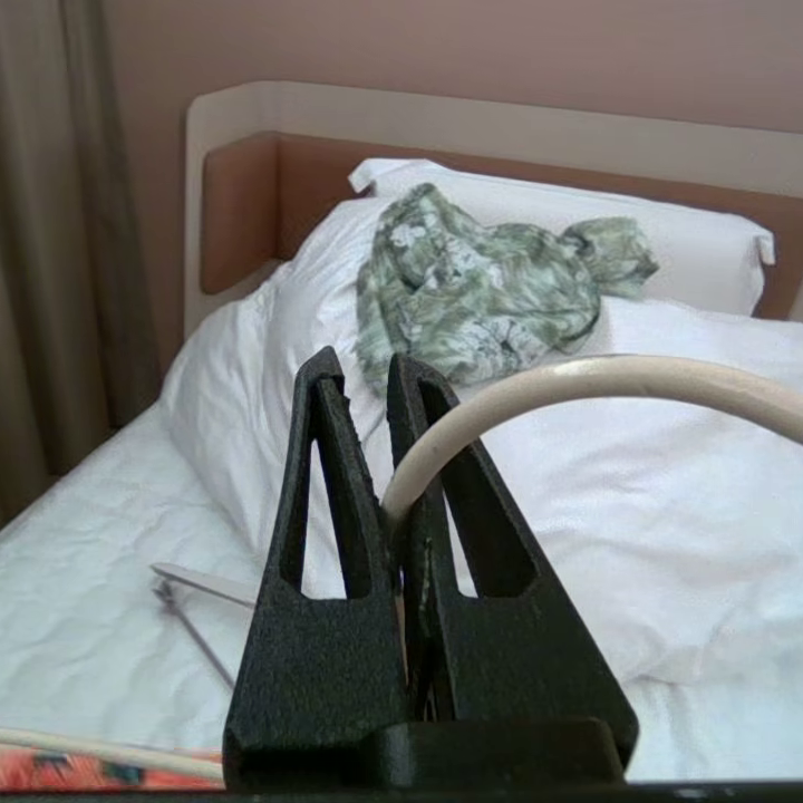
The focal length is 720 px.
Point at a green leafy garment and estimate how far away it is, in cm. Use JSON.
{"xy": [477, 293], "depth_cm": 92.6}
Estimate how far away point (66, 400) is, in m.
1.946
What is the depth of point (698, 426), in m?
0.913
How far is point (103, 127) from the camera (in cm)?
186.2
